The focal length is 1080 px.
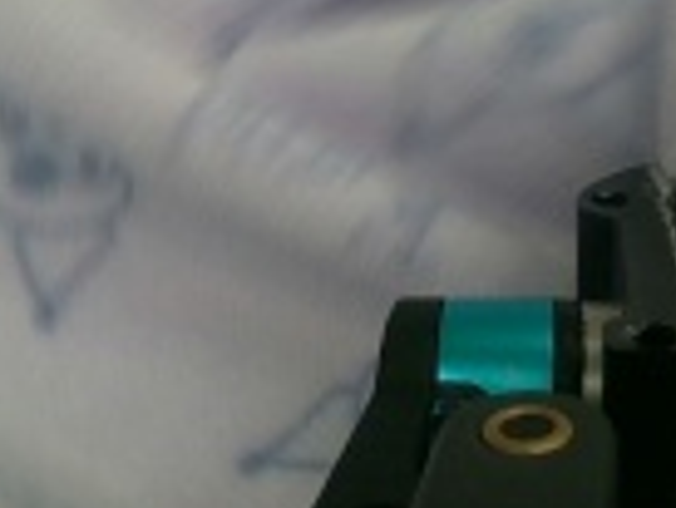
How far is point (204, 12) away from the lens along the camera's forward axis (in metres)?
0.137

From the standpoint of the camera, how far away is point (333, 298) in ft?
0.391

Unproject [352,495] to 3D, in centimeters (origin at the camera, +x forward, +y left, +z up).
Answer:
(7.4, -0.1, -1.6)

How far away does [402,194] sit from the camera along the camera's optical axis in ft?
0.351

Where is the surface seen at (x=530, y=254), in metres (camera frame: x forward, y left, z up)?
(0.103, -0.019, 0.000)

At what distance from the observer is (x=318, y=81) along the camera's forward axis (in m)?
0.132

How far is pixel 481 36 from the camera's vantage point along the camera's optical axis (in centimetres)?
11.8

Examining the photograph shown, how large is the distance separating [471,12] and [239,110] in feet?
0.097

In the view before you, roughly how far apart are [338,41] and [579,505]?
0.274 feet

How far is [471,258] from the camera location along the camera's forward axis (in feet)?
0.337

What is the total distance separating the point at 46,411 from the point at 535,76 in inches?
2.39

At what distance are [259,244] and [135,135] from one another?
20 mm

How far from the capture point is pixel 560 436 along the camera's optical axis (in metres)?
0.070

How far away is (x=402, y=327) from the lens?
88 mm

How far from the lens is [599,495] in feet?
0.208

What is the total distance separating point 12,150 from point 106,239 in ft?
0.052

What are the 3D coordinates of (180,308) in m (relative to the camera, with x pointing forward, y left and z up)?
(0.121, 0.016, -0.006)
